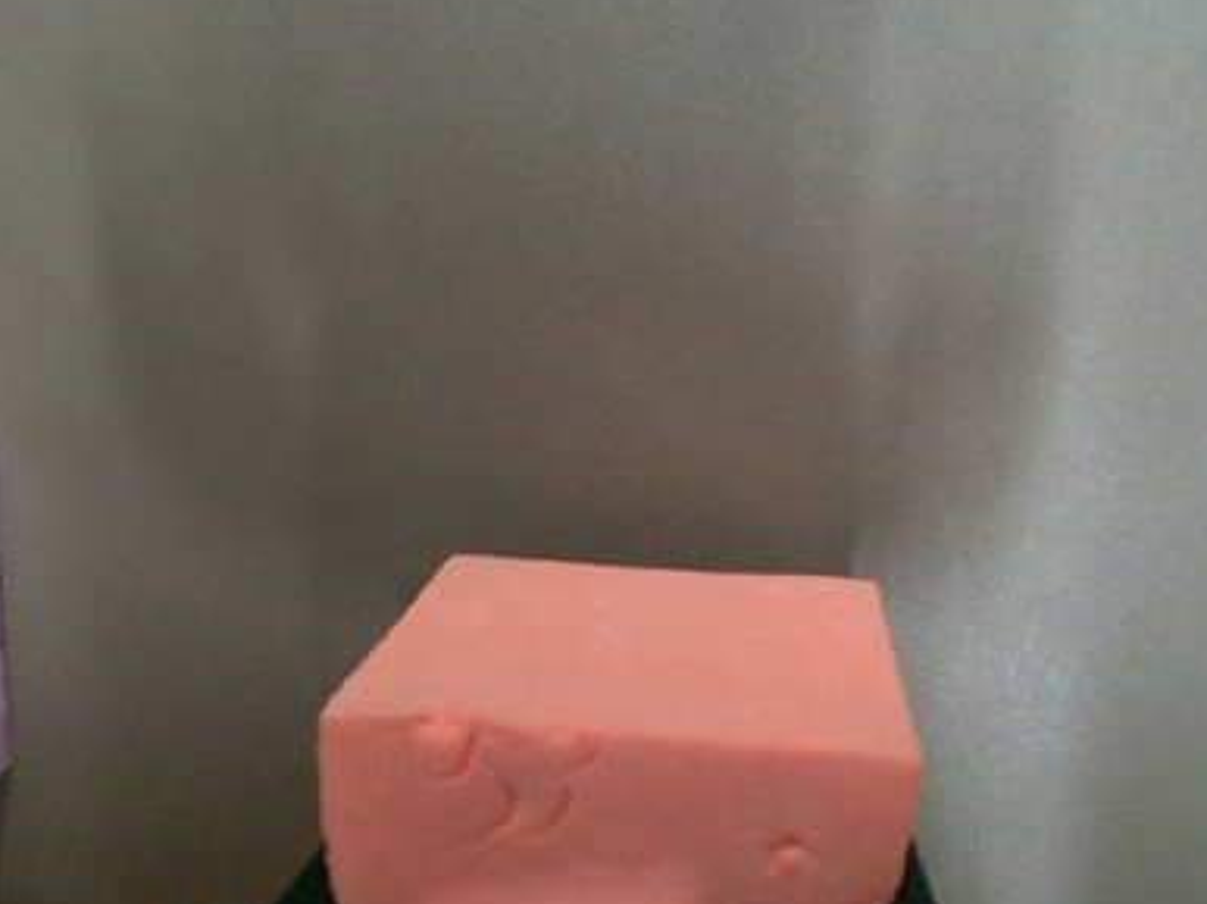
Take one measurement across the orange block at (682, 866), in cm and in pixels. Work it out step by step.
True size ≈ 5.9 cm
Edge pixels: (333, 866), (902, 866)
Apparent size = 902 - 333 = 569 px
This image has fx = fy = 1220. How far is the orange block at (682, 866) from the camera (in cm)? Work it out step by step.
Distance = focal length × true size / apparent size = 1220 × 5.9 / 569 = 12.7 cm
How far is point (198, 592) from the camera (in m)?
0.204
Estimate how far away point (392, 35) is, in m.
0.180
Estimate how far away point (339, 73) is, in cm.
18.3
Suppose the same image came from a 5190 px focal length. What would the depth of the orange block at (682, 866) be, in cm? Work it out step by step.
Distance = focal length × true size / apparent size = 5190 × 5.9 / 569 = 53.8 cm
